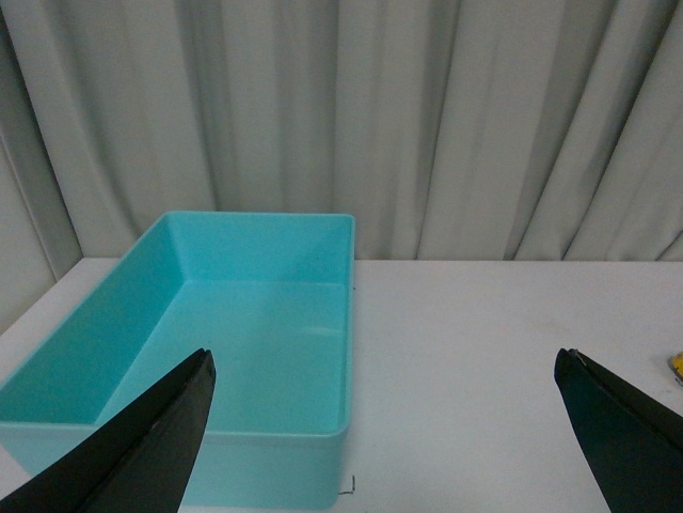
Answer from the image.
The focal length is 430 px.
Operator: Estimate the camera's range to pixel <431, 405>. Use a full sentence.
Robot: The camera is separated from pixel <431, 405> by 0.407m.
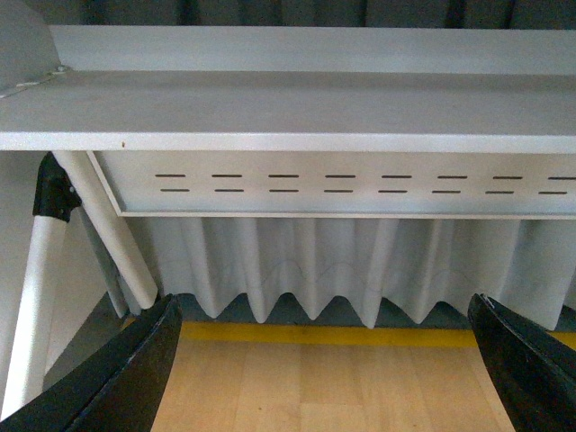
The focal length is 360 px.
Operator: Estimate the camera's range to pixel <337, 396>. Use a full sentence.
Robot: The camera is separated from pixel <337, 396> by 0.689m.
